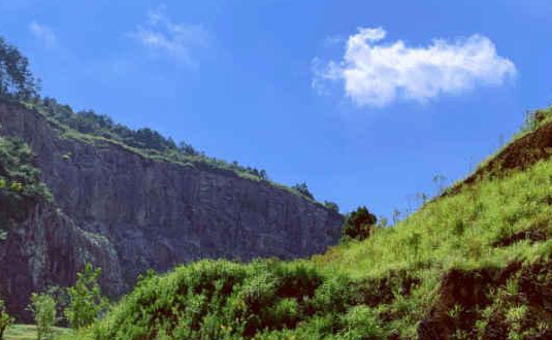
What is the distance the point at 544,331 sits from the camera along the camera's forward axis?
36.7 ft

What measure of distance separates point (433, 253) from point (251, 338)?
6324 mm

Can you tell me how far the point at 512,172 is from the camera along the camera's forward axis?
798 inches

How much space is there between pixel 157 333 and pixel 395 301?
8.09 meters

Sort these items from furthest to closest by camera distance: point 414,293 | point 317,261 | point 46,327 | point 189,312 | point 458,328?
1. point 46,327
2. point 317,261
3. point 189,312
4. point 414,293
5. point 458,328

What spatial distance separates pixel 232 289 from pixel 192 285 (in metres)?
1.63

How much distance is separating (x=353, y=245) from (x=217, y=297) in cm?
692

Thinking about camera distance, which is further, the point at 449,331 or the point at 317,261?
the point at 317,261

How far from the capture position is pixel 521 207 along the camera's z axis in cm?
1605

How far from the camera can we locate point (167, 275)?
20383 millimetres

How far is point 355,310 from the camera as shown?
15.3 m

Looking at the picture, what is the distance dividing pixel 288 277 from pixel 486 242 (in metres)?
6.73

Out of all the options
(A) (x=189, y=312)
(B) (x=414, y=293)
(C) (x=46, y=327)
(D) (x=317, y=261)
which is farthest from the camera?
(C) (x=46, y=327)

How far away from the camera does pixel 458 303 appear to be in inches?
513

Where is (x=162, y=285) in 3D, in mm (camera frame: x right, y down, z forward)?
(-4250, 4417, 19573)

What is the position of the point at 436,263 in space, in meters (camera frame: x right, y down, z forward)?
(4.85, 2.83, 15.41)

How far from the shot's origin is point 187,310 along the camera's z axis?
58.2 feet

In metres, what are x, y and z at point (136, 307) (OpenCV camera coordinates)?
(-5.17, 5.17, 19.32)

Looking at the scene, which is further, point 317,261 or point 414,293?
point 317,261

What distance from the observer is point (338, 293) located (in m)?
16.7

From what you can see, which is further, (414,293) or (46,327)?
(46,327)

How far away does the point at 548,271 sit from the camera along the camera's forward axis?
12.1m

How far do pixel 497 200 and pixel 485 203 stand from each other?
47cm
